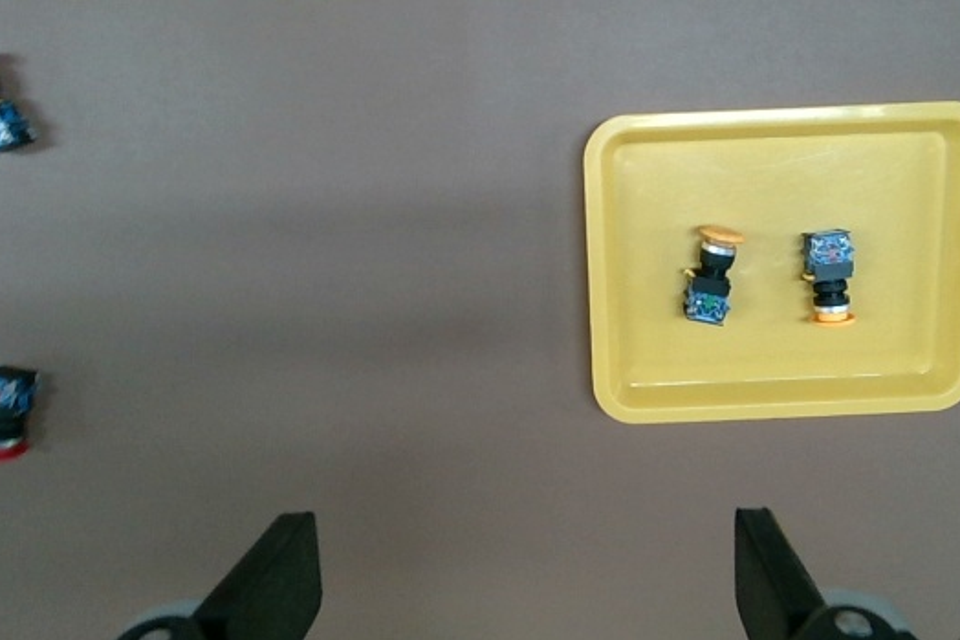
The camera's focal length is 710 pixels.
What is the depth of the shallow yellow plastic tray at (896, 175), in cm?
60.7
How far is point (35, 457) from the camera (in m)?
0.66
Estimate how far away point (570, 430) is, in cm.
64.8
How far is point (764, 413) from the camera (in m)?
0.62
